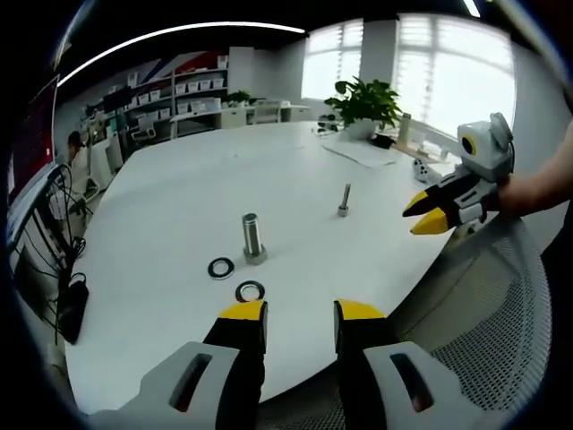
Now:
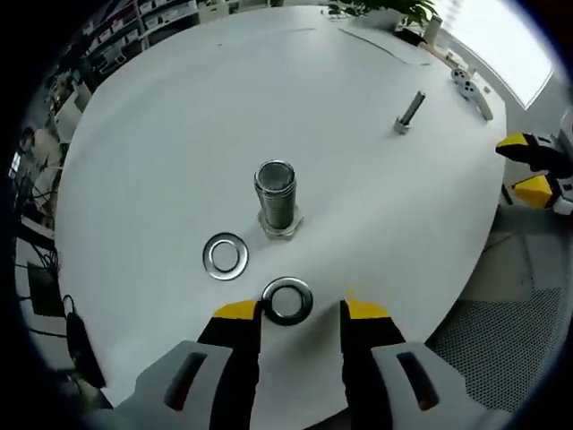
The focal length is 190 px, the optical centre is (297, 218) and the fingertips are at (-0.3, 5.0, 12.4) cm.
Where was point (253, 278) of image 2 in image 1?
[234, 280]
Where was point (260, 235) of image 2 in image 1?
[243, 261]
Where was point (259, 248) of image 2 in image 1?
[241, 267]
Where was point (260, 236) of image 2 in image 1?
[243, 261]
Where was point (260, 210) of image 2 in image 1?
[245, 247]
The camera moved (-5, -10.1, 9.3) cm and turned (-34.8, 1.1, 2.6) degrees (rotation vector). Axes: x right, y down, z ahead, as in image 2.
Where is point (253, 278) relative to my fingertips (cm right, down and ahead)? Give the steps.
In image 1: (234, 280)
Lens distortion: small
Without the rotation = (234, 280) rotated by (34.8, -1.1, -2.6) degrees = (231, 164)
Disparity in y = 164 - 278 = -114 px
Pixels from centre = 164 - 218 = -54 px
Depth = (focal length · move down - pixels from centre · move ahead) / disparity = (190 · (-10.1) - (-54) · 9.3) / (-114) = (-1919 - (-502.2)) / (-114) = -1416.8 / (-114) = 12.4 cm
Right of the camera ≈ -3.0 cm
Down from the camera ≈ 4.2 cm
Offset = (right, down, depth) - fingertips = (-3.0, 4.2, 12.4) - (-0.3, 5.0, 12.4) = (-2.7, -0.8, 0.0) cm
Between the fingers? maybe
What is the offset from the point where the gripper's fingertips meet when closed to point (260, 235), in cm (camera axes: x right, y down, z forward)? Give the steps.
In image 1: (243, 261)
Lens distortion: small
Without the rotation = (243, 261) rotated by (34.8, -1.1, -2.6) degrees = (236, 144)
Disparity in y = 144 - 235 = -91 px
Pixels from centre = 144 - 218 = -74 px
Depth = (focal length · move down - pixels from centre · move ahead) / disparity = (190 · (-10.1) - (-74) · 9.3) / (-91) = (-1919 - (-688.2)) / (-91) = -1230.8 / (-91) = 13.5 cm
Right of the camera = (x - centre x) · depth / focal length = (260 - 297) · 13.5 / 190 = -2.6 cm
Down from the camera = (y - centre y) · depth / focal length = (235 - 218) · 13.5 / 190 = 1.2 cm
Offset = (right, down, depth) - fingertips = (-2.6, 1.2, 13.5) - (-0.3, 5.0, 12.4) = (-2.3, -3.8, 1.1) cm
Between the fingers? no
